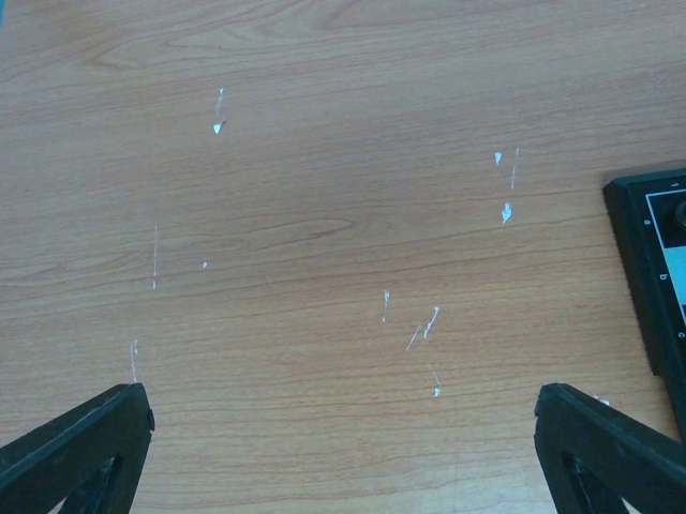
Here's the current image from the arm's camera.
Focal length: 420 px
Operator: Is the gap between the camera and the surface at (245, 482) smaller than 5.6in? Reply YES or NO.
Robot: NO
Operator: Find the distance between the surface at (465, 118) and the camera. Report lengths in inches.
Robot: About 11.3in
Operator: Range to the surface at (311, 200) in inches?
Robot: About 11.5in
Operator: farther from camera: the surface at (548, 342) than the surface at (415, 139)? Reply YES or NO.
Robot: NO
Operator: Estimate how far from the lens the surface at (575, 39) is. Report lengths in inches.
Robot: About 11.3in
Operator: Tell me how far it is between the surface at (548, 342) and the surface at (415, 139). Report lengths in inches.
Robot: About 6.1in
Operator: distance from the surface at (465, 118) to the surface at (245, 482) in inches?
Robot: About 10.9in
Operator: Estimate the distance that separates the surface at (575, 39) and the surface at (250, 482). Report lengths in inches.
Robot: About 14.3in
